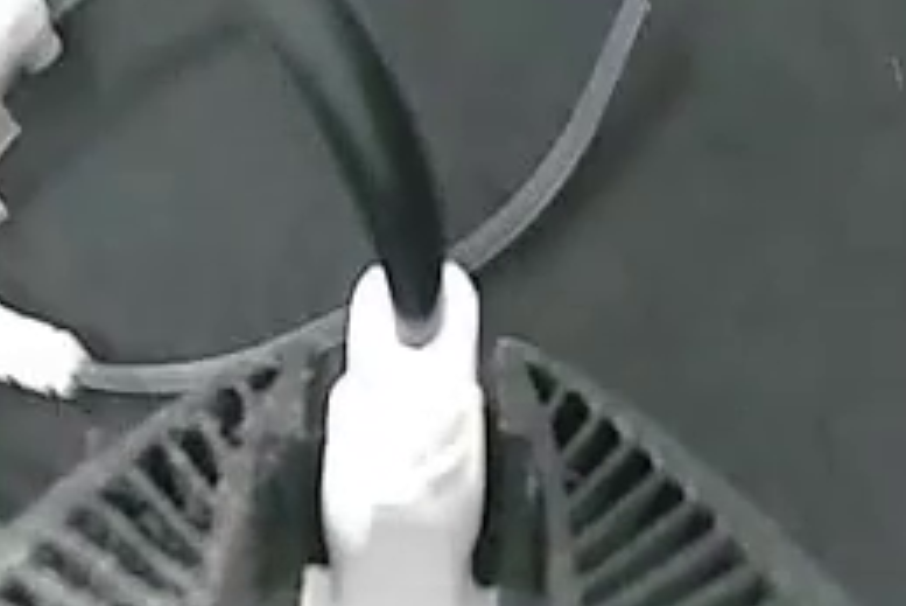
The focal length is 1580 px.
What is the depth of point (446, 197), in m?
0.260
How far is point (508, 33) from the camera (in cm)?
26.6
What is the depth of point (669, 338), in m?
0.243
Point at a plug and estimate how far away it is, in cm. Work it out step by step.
Pixel: (400, 558)
Opposite edges: (320, 485), (484, 485)
Size in the image = 484 - 320 = 164 px
True size ≈ 1.2 cm
Depth = focal length * true size / size in the image = 1580 * 1.2 / 164 = 11.6 cm
